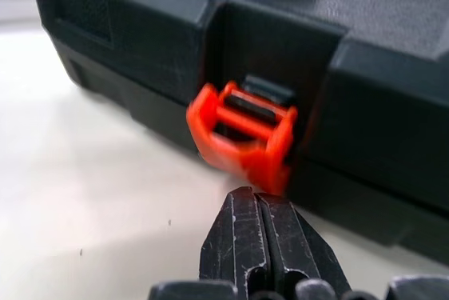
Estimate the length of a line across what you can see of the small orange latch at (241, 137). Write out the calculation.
Real size ≈ 2.2 cm
Edge pixels: (227, 171), (258, 97)
Apparent size = √((258 - 227)² + (171 - 97)²) = 80 px
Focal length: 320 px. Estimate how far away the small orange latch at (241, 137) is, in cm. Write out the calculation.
Depth = focal length · real size / apparent size = 320 · 2.2 / 80 = 8.8 cm
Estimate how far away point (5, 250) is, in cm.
9.6
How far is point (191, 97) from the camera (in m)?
0.101
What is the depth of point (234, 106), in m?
0.090
